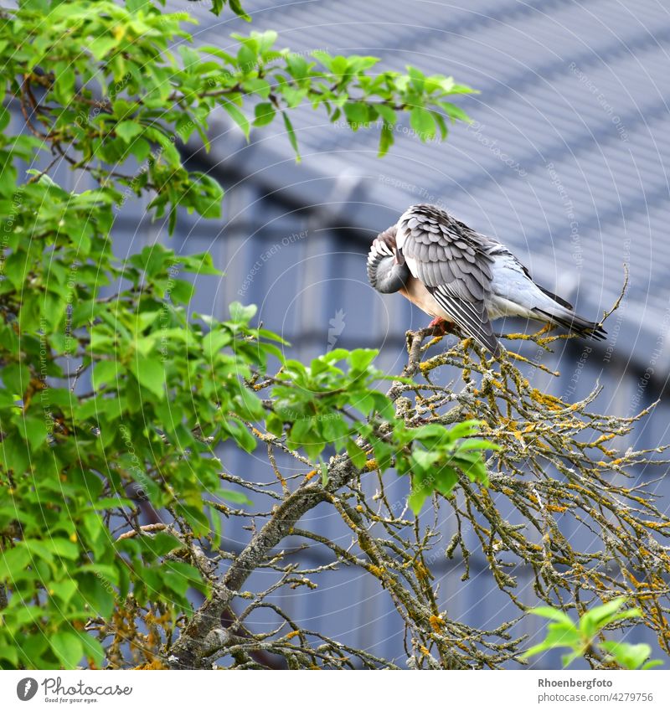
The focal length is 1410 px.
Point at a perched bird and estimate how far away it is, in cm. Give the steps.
Pixel: (463, 277)
Edges: (374, 239), (602, 337)
Size in the image = sqrt((602 - 374)^2 + (337 - 239)^2) = 248 px
Physical size: about 35.2 cm
Depth = focal length * physical size / size in the image = 1410 * 35.2 / 248 = 200.1 cm
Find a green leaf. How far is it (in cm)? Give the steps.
Pixel: (291, 135)
Edges: (284, 111), (299, 162)
Size in the image = sqrt((299 - 284)^2 + (162 - 111)^2) = 53 px
Physical size: about 5.7 cm
Depth = focal length * physical size / size in the image = 1410 * 5.7 / 53 = 151.6 cm
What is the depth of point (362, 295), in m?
2.412
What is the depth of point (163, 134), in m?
1.562
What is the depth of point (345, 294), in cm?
239.8
